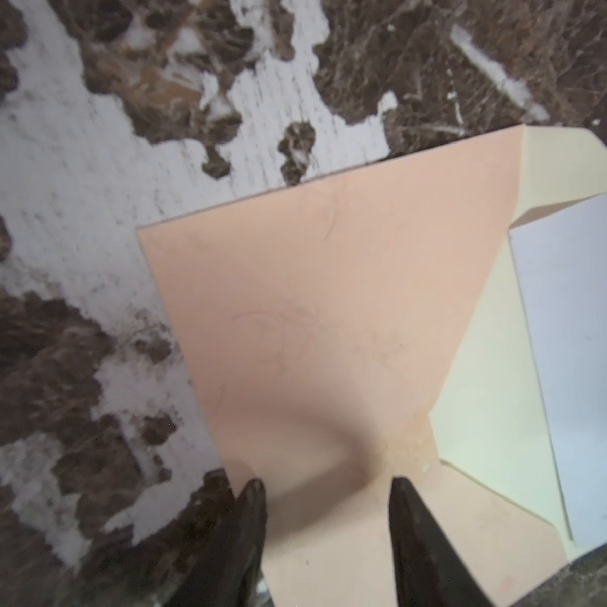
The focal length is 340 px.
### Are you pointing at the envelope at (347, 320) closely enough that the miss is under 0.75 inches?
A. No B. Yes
A

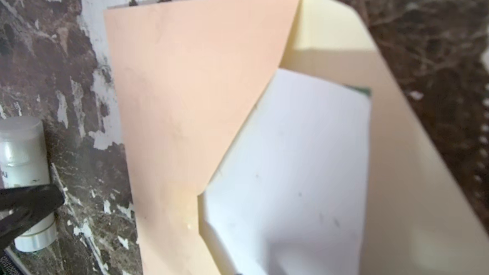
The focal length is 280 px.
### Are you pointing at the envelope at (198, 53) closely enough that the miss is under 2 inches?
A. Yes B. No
B

